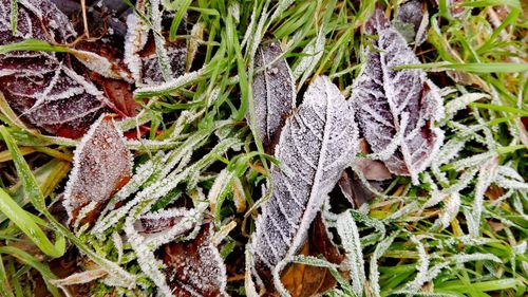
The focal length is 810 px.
Question: The brown leaf located at 271,93 — how wide is it in reality? Roughly is fine.
Answer: ~2 centimeters

Question: Tell me the actual length of the red leaf located at 97,169. Roughly is fine.
Answer: ~5 centimeters

Question: check: width of the red leaf located at 97,169 < 4 centimeters? Write 1 for yes and 0 for no.
Answer: 1

Question: What's the camera depth reading for the red leaf located at 97,169? Roughly is fine.
Answer: ~35 centimeters

